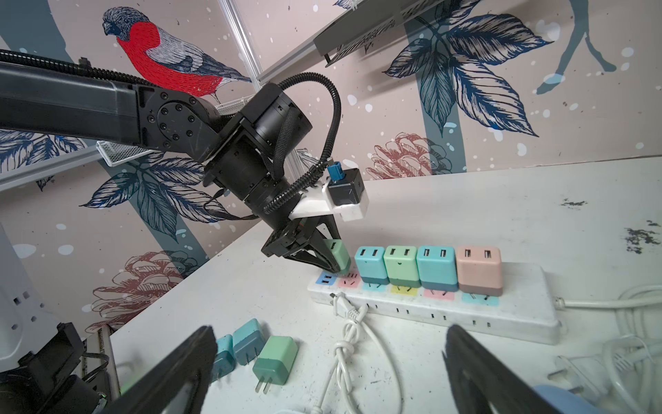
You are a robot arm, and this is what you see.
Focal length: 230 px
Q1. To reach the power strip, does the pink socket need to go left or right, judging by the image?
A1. Right

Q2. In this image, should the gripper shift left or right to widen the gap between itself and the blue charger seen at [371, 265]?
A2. Left

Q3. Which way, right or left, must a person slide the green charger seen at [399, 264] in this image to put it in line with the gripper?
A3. Left

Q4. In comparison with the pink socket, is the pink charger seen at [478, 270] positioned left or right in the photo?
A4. Right

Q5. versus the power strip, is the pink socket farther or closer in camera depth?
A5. Farther

